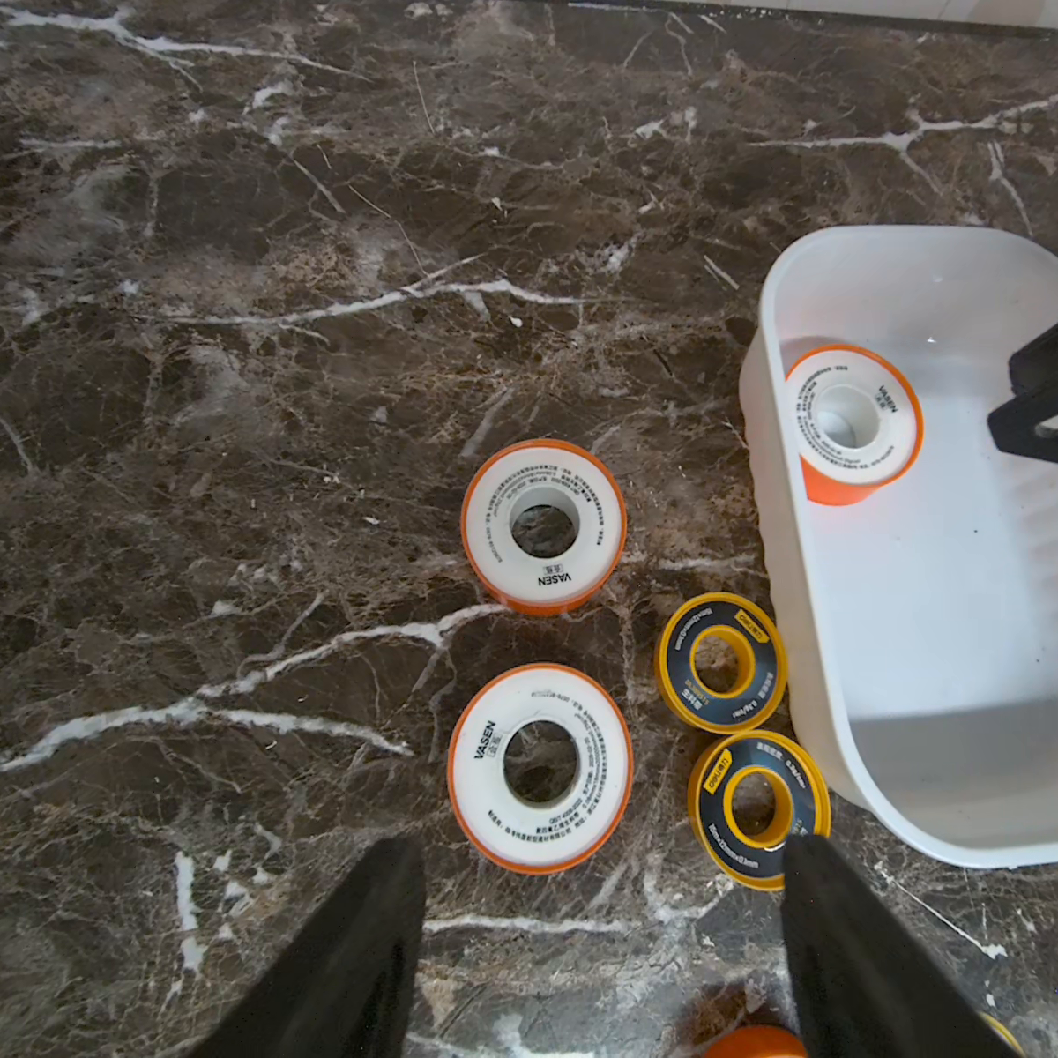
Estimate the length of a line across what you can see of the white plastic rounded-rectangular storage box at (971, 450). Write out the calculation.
True span ≈ 24.5 cm
Edges: (934, 228), (1042, 861)
Span in the image = √((1042 - 934)² + (861 - 228)²) = 642 px
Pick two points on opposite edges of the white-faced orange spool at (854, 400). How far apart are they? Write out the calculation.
True span ≈ 7.2 cm
Edges: (845, 346), (871, 494)
Span in the image = √((871 - 845)² + (494 - 346)²) = 150 px
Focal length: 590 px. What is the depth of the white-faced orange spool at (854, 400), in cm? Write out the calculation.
Depth = focal length · true span / span in the image = 590 · 7.2 / 150 = 28.3 cm
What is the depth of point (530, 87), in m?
0.35
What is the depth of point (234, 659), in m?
0.25
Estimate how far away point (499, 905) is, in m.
0.24
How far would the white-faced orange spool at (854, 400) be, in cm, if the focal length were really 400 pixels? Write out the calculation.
Depth = focal length · true span / span in the image = 400 · 7.2 / 150 = 19.2 cm
